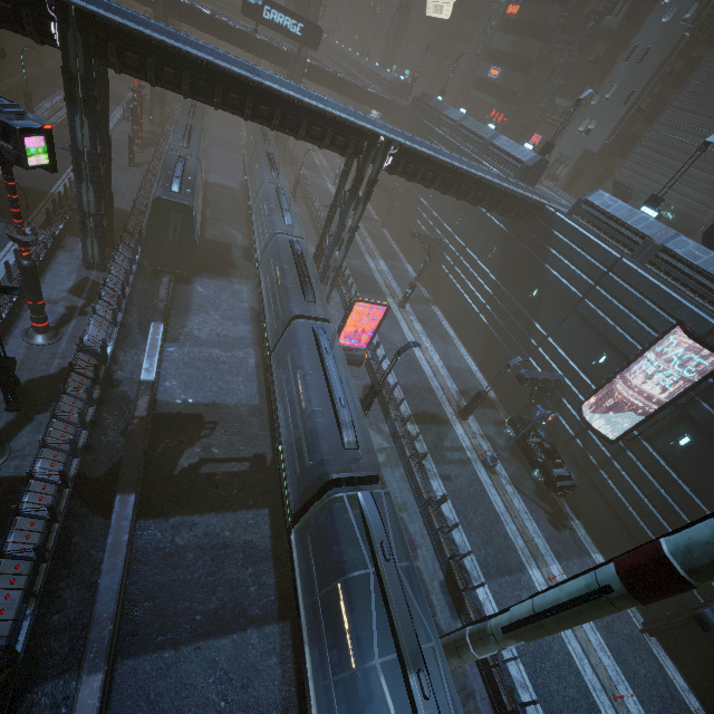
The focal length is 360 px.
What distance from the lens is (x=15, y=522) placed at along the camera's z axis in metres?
10.8

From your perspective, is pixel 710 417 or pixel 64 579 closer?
pixel 64 579

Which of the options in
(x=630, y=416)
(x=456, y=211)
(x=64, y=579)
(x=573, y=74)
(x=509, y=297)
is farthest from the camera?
(x=573, y=74)

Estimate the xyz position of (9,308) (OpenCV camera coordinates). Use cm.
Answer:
(-1550, -216, 1592)

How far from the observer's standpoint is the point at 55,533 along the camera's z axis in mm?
11492

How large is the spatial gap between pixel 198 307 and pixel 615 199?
26.9 m

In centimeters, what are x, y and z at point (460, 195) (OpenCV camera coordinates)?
(665, -1039, 2302)

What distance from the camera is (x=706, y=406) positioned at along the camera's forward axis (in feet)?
53.4

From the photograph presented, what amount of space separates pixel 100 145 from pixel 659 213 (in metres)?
30.9

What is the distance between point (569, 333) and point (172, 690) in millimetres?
25197

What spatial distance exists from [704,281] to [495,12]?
168ft

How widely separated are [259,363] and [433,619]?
1551cm

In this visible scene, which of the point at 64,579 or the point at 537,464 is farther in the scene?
the point at 537,464

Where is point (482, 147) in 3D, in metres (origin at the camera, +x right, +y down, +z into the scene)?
(11.07, -18.46, 31.50)

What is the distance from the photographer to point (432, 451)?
20469 millimetres

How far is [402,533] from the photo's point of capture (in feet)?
52.8

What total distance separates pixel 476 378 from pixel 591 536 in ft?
39.6

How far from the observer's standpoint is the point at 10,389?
42.5 ft

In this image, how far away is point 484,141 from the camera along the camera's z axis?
31328mm

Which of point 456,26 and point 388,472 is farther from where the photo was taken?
point 456,26

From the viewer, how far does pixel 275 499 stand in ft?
53.0

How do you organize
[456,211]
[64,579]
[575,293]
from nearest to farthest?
[64,579], [575,293], [456,211]

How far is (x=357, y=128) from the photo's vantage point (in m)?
18.5
